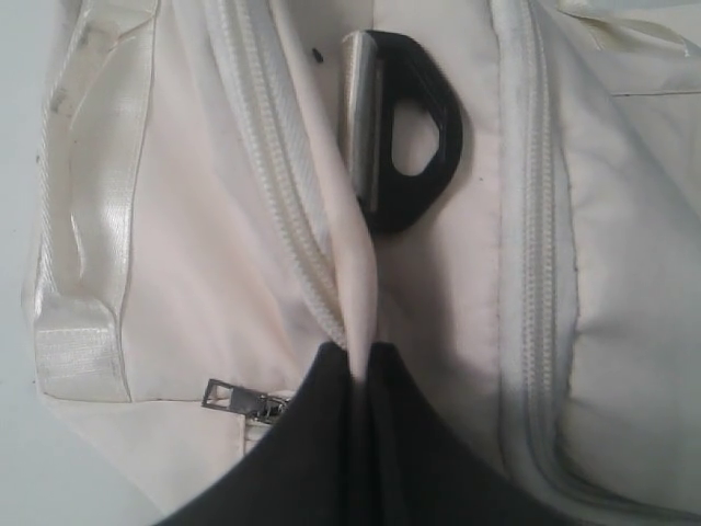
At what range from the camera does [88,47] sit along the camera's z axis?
0.24m

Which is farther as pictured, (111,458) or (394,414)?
(111,458)

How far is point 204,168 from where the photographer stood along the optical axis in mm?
233

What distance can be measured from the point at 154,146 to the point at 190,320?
78 mm

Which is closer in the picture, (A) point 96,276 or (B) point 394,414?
(B) point 394,414

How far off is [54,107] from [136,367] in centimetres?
11.3

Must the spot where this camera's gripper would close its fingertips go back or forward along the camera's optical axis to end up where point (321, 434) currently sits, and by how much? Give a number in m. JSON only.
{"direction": "back", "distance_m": 0.039}

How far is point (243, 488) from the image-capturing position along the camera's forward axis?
6.7cm

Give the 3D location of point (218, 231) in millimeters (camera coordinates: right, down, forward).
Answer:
(-54, -3, 224)

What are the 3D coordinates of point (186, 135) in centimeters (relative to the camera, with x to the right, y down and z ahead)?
(-7.1, -4.6, 23.7)

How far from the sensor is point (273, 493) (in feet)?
0.21

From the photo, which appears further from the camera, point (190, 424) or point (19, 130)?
point (19, 130)

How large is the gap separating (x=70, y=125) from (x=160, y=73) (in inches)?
1.73

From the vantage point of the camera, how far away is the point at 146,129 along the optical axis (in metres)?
0.24

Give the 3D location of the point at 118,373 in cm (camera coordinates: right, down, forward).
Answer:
(-9.0, 5.2, 21.4)

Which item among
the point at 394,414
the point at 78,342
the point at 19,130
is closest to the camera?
the point at 394,414

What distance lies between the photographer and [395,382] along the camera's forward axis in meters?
0.10

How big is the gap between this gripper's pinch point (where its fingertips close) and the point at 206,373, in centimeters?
11.1

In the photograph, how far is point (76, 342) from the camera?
210mm

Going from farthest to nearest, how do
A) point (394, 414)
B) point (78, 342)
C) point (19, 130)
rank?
point (19, 130)
point (78, 342)
point (394, 414)

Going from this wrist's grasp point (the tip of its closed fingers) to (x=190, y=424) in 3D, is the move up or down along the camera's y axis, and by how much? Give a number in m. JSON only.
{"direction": "down", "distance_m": 0.041}

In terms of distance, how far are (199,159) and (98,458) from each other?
0.452 ft

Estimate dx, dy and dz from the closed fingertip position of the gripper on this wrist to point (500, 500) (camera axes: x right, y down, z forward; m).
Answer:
(0.016, -0.001, -0.056)

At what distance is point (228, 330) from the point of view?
0.695ft

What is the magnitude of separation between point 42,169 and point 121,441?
4.51 inches

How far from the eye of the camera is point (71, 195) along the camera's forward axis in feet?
0.74

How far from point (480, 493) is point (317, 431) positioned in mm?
26
